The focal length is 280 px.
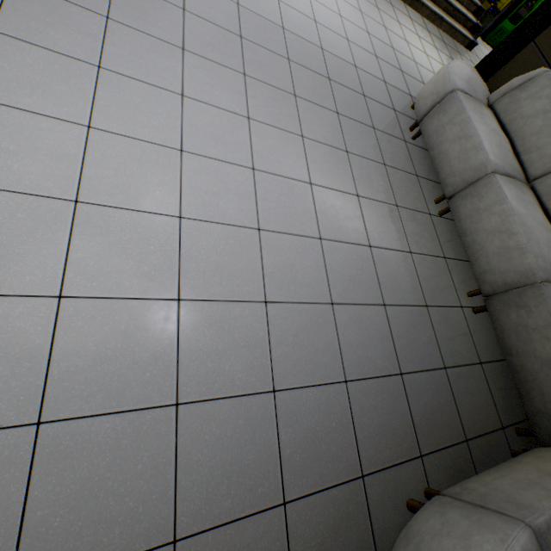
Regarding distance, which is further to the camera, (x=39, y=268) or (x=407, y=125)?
(x=407, y=125)

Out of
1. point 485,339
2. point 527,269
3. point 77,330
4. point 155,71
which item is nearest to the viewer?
point 77,330

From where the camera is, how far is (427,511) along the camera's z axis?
141cm

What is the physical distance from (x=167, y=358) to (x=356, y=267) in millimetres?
1475

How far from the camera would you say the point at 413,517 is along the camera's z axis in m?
1.42

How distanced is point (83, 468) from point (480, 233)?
10.6 feet

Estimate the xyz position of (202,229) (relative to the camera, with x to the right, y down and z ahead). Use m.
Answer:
(-0.44, -0.28, 1.65)

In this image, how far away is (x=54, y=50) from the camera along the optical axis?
1.63 metres

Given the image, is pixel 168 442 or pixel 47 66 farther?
pixel 47 66

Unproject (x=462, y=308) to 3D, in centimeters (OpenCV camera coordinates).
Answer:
(174, 31, 256)

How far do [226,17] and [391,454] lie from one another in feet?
12.3

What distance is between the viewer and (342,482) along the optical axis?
4.88 feet

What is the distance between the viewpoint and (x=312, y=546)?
1.31m

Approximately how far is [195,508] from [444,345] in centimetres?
208

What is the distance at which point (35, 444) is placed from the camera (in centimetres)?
103

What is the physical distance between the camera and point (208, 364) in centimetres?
140

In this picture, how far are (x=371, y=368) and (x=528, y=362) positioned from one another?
55.1 inches

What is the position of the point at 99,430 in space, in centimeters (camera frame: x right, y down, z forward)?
(-72, 63, 112)

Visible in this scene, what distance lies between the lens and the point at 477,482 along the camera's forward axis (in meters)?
1.58

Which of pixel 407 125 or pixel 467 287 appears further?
pixel 407 125

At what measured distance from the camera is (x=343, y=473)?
59.4 inches

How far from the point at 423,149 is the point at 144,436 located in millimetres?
3939

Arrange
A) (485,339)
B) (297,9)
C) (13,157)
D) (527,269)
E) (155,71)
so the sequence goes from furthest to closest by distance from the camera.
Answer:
1. (297,9)
2. (485,339)
3. (527,269)
4. (155,71)
5. (13,157)
